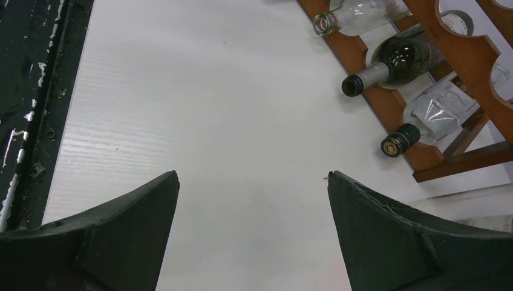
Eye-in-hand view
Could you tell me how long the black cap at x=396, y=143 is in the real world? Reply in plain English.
I'd guess 0.054 m.
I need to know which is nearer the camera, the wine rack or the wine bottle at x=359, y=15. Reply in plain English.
Should be the wine rack.
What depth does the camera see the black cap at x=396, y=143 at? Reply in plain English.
It's 0.325 m away.
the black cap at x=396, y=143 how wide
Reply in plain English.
Looks like 0.026 m.
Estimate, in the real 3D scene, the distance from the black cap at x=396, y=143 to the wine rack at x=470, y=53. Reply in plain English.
About 0.120 m.
